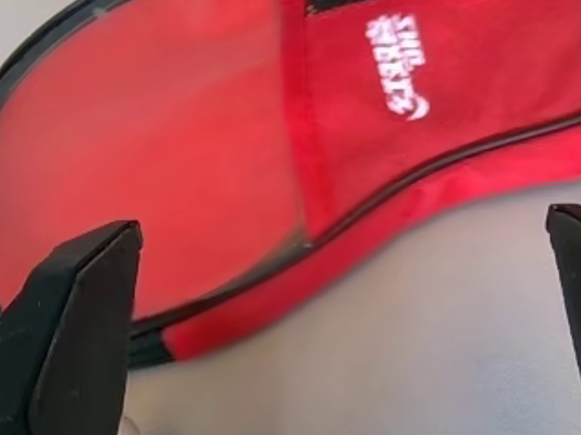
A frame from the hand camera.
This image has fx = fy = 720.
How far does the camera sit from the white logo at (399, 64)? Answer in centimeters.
23.3 cm
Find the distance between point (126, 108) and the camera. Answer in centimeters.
27.9 cm
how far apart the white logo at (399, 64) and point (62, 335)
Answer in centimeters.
16.7 cm
